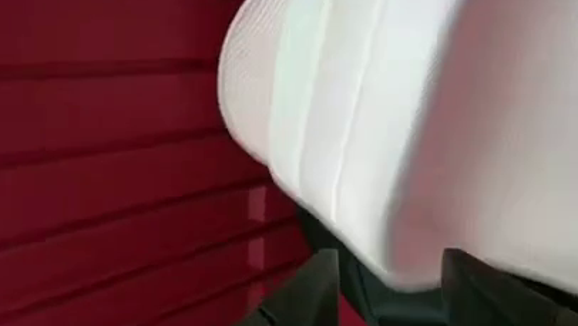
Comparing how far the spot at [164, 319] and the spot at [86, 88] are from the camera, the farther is the spot at [164, 319].
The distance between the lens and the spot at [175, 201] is 0.232 meters.
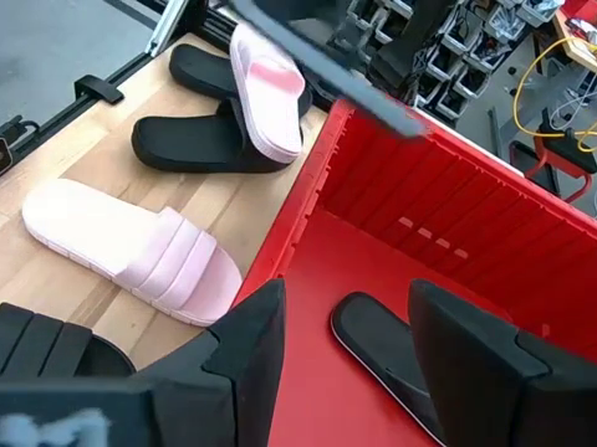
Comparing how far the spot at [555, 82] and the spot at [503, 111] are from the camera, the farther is the spot at [503, 111].
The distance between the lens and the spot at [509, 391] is 0.060 meters.
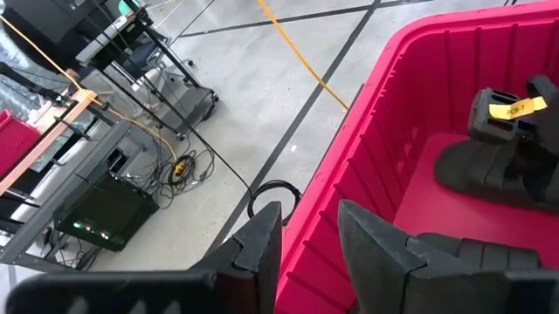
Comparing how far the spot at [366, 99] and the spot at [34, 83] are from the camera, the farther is the spot at [34, 83].
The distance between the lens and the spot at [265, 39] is 2.956 meters.
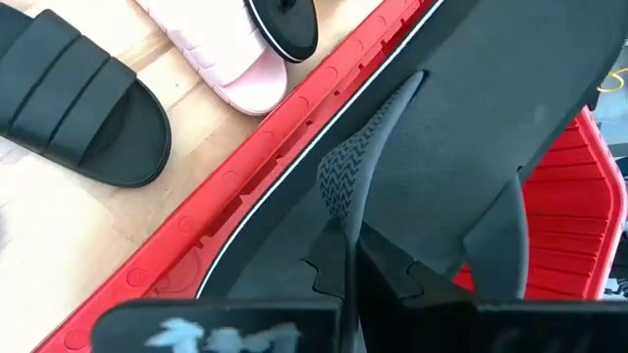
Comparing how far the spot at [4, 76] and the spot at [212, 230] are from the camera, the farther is the spot at [4, 76].
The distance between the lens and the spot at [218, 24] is 0.313 meters.
